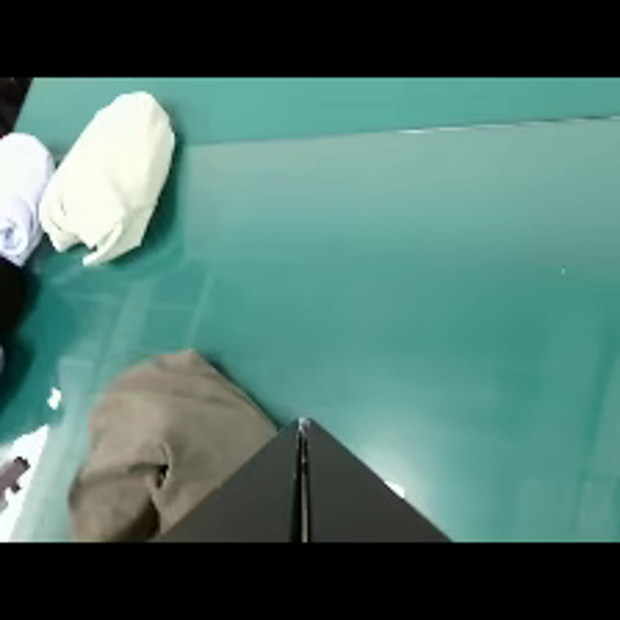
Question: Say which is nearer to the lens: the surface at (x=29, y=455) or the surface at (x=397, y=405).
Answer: surface at (x=397, y=405)

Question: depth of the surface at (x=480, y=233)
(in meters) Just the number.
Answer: 0.564

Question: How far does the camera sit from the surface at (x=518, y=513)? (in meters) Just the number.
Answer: 0.474

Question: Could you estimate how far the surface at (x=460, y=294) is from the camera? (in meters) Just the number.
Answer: 0.552

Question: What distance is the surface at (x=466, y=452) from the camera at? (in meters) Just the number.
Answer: 0.504

